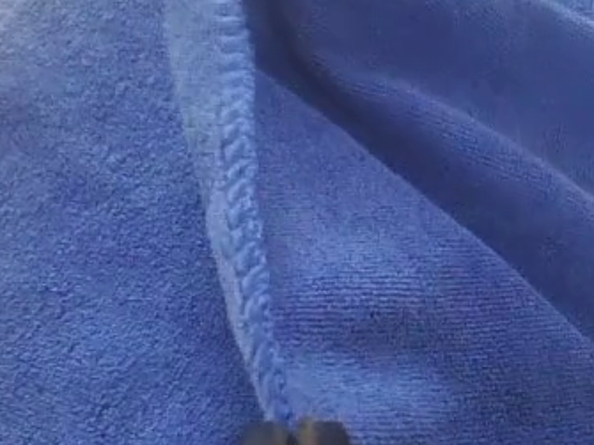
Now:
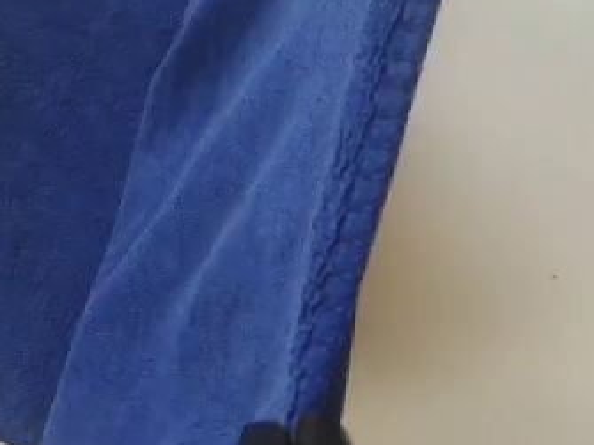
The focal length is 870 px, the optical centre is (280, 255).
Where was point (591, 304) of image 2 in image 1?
out of view
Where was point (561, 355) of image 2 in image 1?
out of view
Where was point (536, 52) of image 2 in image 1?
out of view
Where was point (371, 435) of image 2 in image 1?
out of view
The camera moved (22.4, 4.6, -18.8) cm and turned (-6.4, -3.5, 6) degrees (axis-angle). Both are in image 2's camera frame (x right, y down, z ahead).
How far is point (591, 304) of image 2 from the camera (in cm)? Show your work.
In image 1: out of view, so can't triangulate
Depth ~ 41.0 cm
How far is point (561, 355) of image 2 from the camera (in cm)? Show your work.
In image 1: out of view, so can't triangulate
Depth ~ 40.3 cm
